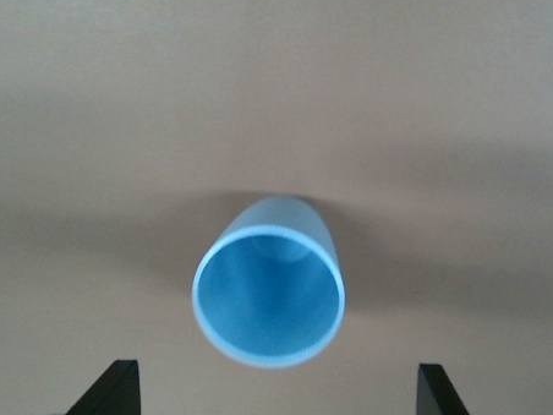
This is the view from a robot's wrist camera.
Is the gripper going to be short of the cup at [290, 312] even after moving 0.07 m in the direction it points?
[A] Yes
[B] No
A

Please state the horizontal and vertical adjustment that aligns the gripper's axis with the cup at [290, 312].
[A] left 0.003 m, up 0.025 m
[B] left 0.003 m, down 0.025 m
B

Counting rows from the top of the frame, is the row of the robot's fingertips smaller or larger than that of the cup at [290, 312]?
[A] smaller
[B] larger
B

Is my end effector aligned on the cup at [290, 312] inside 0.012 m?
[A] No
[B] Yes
A

